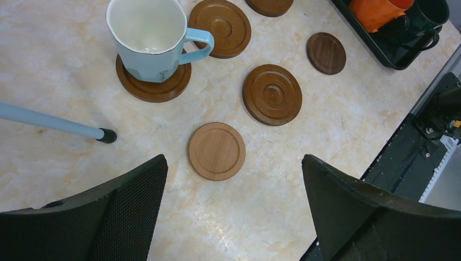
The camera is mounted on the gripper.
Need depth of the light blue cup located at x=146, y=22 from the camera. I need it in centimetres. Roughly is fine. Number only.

30

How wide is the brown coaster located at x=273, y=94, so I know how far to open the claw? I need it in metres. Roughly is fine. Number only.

0.11

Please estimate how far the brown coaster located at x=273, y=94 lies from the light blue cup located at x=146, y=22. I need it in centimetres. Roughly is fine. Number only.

23

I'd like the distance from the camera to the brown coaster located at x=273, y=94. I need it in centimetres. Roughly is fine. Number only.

41

